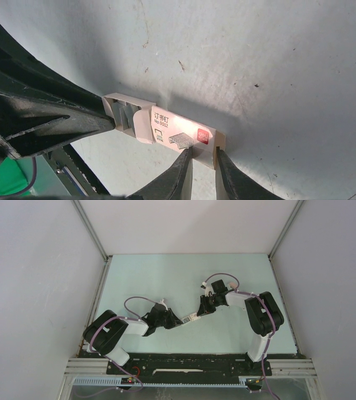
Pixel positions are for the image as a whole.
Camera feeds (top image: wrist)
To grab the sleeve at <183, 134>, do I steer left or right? Left.
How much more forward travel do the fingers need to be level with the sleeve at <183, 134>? 1.0 cm.
